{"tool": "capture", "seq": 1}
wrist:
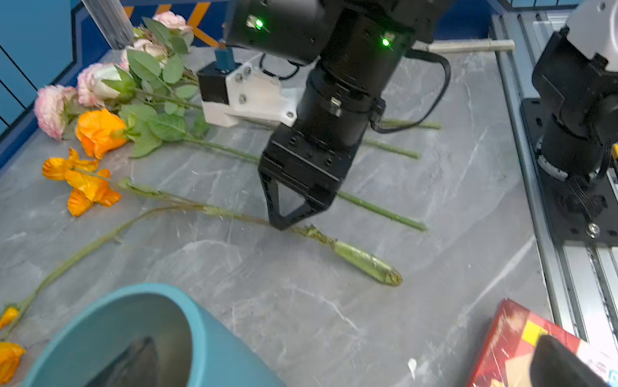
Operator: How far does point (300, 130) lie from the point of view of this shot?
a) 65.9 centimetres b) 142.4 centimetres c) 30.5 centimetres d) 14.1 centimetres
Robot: c
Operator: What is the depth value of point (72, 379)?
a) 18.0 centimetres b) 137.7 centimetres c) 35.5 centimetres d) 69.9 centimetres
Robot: a
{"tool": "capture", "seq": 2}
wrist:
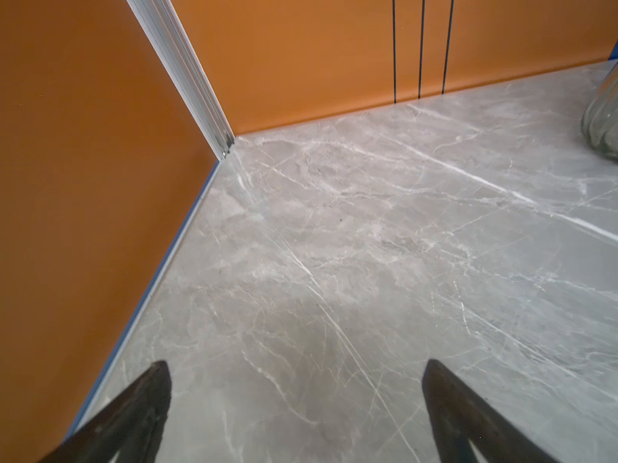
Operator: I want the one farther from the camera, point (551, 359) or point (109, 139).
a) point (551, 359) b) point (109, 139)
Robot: b
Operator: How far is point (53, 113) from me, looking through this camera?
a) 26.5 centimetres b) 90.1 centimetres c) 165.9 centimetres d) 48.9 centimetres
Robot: a
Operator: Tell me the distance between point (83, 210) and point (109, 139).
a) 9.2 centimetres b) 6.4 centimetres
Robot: a
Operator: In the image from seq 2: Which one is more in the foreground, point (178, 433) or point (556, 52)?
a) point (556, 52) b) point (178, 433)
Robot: b
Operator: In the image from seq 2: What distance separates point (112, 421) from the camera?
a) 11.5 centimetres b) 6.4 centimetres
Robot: b
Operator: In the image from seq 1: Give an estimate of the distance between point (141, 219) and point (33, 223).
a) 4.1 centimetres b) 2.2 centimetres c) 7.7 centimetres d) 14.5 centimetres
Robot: d
